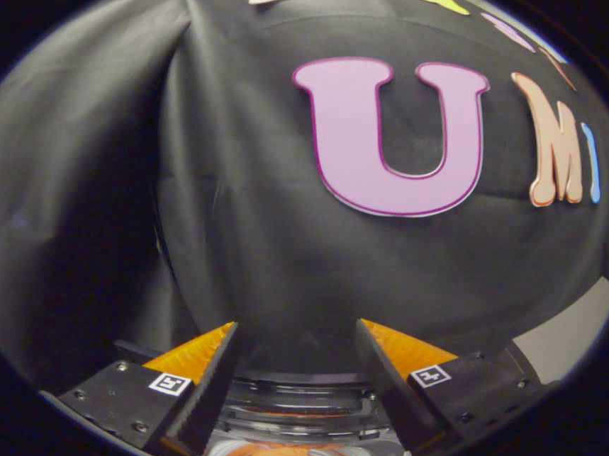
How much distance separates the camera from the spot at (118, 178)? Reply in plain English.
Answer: About 0.250 meters from the camera.
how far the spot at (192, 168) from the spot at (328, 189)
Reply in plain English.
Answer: Somewhere around 0.237 meters.
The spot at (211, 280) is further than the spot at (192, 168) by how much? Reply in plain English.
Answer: The spot at (211, 280) sits 0.061 meters further back.
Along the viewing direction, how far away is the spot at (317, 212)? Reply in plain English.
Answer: About 0.380 meters.
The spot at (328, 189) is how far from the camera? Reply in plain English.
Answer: The depth is 0.366 meters.
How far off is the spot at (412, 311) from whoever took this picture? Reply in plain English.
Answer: I'd say 0.398 meters.
